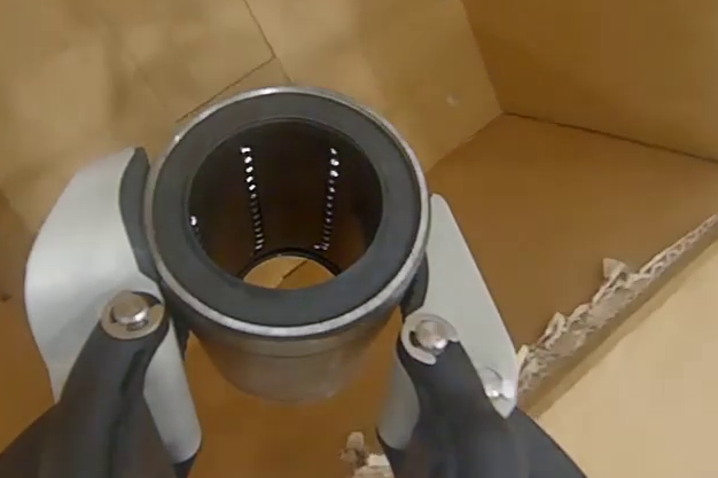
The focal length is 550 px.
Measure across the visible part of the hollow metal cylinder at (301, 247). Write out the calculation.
True size ≈ 5.1 cm
Opposite edges: (162, 156), (393, 307)
Apparent size = sqrt((393 - 162)^2 + (307 - 156)^2) = 276 px
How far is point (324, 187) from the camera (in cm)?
12.4
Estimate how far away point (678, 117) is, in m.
0.234
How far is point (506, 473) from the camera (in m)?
0.073
